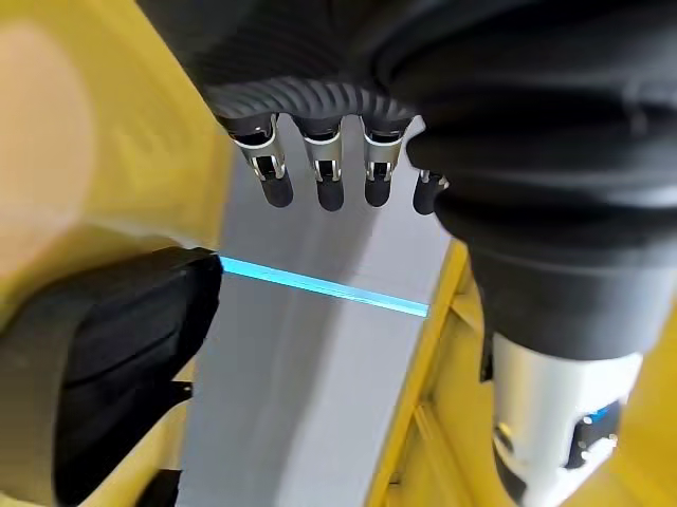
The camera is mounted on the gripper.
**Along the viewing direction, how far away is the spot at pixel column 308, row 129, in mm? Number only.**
138

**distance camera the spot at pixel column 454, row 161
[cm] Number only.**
5.7

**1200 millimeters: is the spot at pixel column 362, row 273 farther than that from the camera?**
no

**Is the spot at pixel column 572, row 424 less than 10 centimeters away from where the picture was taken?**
yes

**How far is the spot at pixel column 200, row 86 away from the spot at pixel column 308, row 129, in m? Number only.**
0.061

